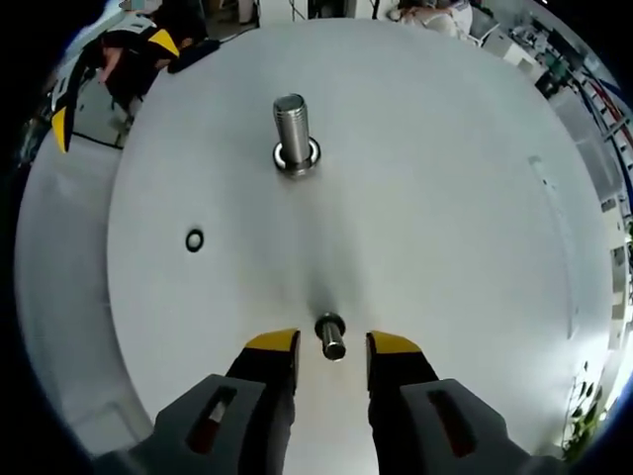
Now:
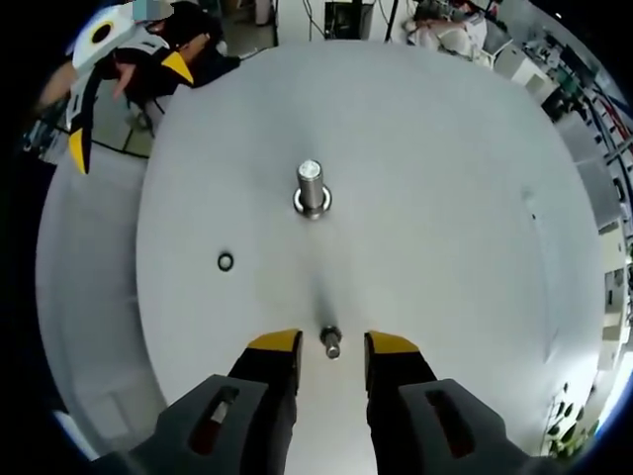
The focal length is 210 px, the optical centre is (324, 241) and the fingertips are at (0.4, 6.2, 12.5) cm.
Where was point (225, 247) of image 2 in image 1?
[194, 223]
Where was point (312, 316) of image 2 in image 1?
[304, 303]
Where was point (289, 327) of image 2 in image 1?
[284, 325]
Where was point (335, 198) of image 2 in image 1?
[325, 159]
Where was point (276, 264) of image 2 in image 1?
[255, 239]
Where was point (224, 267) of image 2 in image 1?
[193, 247]
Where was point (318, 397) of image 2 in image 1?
[318, 397]
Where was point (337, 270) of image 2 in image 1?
[333, 241]
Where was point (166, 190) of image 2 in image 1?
[140, 170]
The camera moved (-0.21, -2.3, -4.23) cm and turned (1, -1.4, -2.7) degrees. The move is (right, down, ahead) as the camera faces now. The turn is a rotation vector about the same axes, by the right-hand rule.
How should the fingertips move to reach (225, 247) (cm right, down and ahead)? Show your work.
Match in image 1: (194, 223)
Lens distortion: too large to triangulate
Depth by eye ≈ 19.6 cm
Right of the camera ≈ -10.1 cm
Down from the camera ≈ 0.6 cm
From the fingertips = (right, down, depth) − fingertips = (-10.1, 0.6, 19.6) − (0.4, 6.2, 12.5) = (-10.5, -5.6, 7.1) cm
Between the fingers? no
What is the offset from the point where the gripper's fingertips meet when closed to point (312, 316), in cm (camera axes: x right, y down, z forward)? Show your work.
Match in image 1: (304, 303)
Lens distortion: too large to triangulate
Depth by eye ≈ 18.2 cm
Right of the camera ≈ -1.1 cm
Down from the camera ≈ 6.7 cm
From the fingertips = (right, down, depth) − fingertips = (-1.1, 6.7, 18.2) − (0.4, 6.2, 12.5) = (-1.5, 0.5, 5.7) cm
Between the fingers? no
